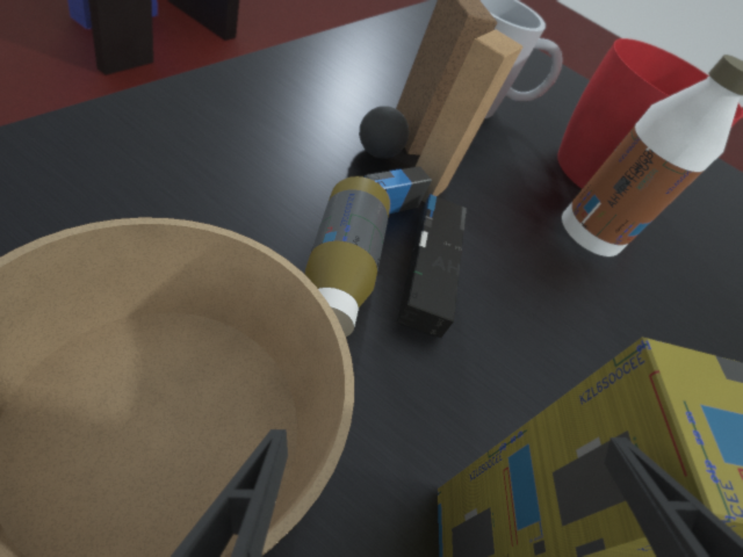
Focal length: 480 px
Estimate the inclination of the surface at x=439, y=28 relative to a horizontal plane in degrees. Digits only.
90
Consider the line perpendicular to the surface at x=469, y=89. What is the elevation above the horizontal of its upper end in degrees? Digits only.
0
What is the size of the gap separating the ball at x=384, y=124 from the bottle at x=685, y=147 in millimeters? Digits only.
163
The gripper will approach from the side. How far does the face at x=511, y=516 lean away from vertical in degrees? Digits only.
0
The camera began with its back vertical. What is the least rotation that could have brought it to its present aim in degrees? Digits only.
47
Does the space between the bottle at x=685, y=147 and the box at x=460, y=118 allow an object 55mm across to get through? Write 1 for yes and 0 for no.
1
